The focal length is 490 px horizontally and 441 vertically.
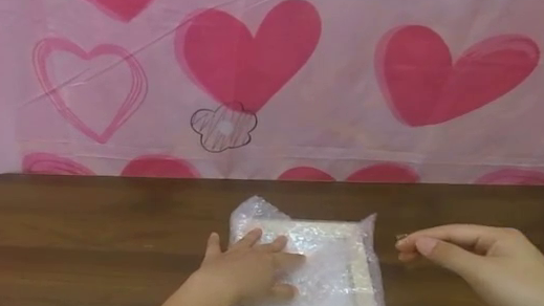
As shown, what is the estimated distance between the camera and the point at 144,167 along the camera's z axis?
26.33 inches

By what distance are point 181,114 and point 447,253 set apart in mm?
358

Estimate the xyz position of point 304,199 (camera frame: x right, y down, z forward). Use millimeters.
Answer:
(42, 70, 668)

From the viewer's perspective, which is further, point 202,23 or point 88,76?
point 88,76

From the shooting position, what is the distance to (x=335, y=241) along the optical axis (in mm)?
565

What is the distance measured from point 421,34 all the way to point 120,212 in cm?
42.0

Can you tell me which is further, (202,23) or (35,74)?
(35,74)

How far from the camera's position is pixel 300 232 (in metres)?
0.570

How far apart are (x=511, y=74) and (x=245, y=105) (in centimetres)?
28.2

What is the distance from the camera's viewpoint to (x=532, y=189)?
71.6 centimetres

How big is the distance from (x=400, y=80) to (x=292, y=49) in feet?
0.412

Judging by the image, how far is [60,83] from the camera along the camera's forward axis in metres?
0.591

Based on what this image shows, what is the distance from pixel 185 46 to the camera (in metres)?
0.544

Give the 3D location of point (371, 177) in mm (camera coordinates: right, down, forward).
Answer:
(130, 38, 684)

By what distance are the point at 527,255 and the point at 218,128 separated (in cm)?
37.3

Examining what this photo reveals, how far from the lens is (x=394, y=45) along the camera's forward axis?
1.829ft

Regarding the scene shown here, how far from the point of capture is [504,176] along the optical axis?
2.258ft

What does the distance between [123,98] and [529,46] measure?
0.440 metres

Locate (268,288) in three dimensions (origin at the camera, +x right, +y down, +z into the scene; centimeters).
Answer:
(-0.3, 14.0, 45.1)

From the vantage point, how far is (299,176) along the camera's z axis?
2.252 ft
